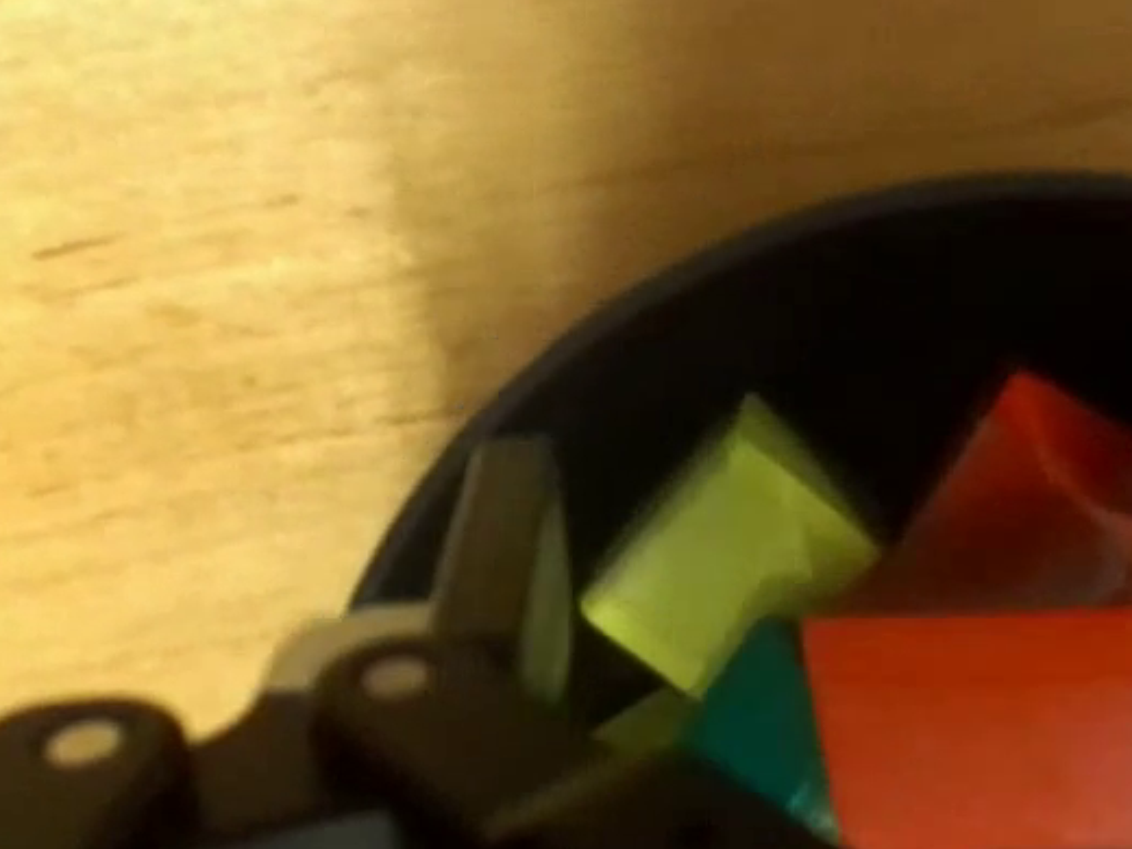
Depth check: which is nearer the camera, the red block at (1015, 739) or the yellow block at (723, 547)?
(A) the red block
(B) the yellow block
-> A
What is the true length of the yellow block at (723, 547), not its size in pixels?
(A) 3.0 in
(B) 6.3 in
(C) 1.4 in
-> C
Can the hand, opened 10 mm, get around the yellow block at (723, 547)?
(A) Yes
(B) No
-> B
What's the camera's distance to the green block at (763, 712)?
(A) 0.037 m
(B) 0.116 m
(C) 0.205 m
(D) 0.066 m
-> C
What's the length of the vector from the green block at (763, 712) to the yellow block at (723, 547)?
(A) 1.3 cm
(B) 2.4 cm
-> B
